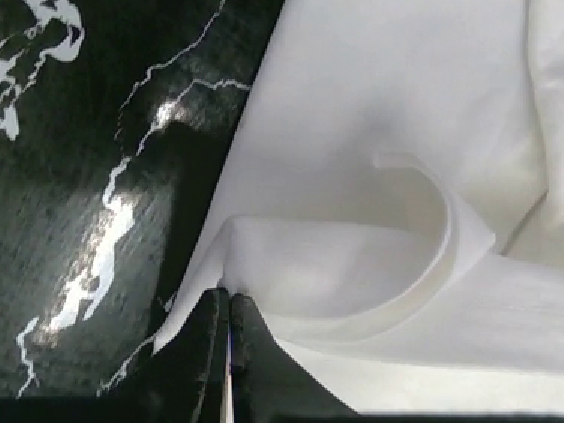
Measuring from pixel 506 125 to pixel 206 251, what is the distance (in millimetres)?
118

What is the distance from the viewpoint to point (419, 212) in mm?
219

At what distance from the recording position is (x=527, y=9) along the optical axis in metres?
0.206

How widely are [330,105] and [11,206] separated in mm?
109

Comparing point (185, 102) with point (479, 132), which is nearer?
point (185, 102)

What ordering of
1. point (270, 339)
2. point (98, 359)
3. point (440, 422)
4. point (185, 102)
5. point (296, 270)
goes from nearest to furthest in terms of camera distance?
point (440, 422)
point (270, 339)
point (296, 270)
point (185, 102)
point (98, 359)

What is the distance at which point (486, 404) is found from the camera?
0.862ft

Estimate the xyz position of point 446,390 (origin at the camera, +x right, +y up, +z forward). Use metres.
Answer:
(0.070, -0.077, 0.252)

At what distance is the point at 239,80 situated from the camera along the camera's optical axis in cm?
19.0

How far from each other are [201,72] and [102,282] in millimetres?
80

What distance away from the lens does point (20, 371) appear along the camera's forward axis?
0.667 feet

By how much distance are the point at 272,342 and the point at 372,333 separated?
8.5 cm

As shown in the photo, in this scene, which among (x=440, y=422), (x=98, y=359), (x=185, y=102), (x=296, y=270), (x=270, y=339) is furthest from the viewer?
(x=98, y=359)

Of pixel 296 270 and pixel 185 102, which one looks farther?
pixel 185 102

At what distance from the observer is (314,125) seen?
20.0 cm

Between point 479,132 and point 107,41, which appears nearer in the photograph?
point 107,41

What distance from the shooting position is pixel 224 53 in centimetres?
18.5

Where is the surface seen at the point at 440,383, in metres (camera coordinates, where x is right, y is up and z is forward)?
(0.066, -0.073, 0.249)

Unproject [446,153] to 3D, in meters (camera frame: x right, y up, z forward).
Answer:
(0.059, 0.021, 0.219)

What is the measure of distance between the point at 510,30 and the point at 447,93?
29mm

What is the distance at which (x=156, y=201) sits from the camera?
0.196m

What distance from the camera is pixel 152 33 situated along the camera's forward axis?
176 millimetres

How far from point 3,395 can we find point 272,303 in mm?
115
